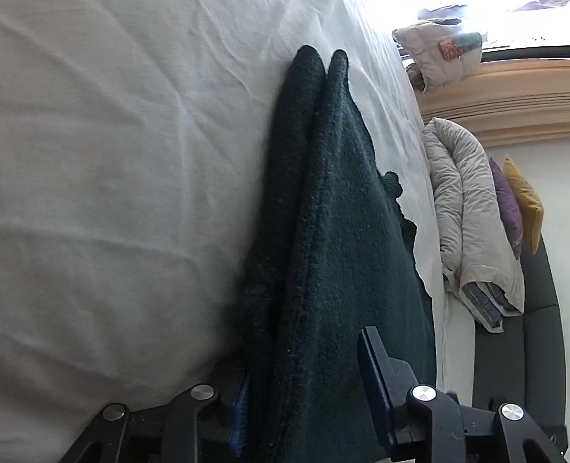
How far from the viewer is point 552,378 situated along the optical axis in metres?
0.96

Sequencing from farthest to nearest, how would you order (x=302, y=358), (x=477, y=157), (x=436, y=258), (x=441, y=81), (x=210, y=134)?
(x=441, y=81) → (x=477, y=157) → (x=436, y=258) → (x=210, y=134) → (x=302, y=358)

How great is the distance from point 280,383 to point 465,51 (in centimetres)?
225.2

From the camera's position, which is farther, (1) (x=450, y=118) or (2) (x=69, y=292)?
(1) (x=450, y=118)

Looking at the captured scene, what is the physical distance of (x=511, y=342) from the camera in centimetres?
121.1

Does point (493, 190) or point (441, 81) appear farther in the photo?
point (441, 81)

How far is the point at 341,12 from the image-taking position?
350 mm

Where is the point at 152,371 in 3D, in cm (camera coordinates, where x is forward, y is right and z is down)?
(8.3, -4.4, 4.3)

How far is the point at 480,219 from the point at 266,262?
1172 millimetres

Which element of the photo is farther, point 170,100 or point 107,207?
point 170,100

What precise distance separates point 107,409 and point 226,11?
18.7 centimetres

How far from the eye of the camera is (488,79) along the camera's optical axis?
1708 mm

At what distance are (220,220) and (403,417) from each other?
3.75 inches

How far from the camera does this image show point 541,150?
75.33 inches

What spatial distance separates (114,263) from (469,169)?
1.38 meters

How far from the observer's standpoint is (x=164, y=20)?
0.10m

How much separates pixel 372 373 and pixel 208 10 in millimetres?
181

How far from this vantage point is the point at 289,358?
0.318 feet

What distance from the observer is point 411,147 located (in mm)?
752

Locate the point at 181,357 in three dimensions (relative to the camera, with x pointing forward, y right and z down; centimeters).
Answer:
(9.3, -3.7, 4.2)

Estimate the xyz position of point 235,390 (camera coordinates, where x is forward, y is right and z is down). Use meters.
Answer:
(0.081, -0.016, 0.047)

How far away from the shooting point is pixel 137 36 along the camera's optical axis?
89mm

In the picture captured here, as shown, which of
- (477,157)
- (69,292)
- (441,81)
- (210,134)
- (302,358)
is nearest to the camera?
(69,292)
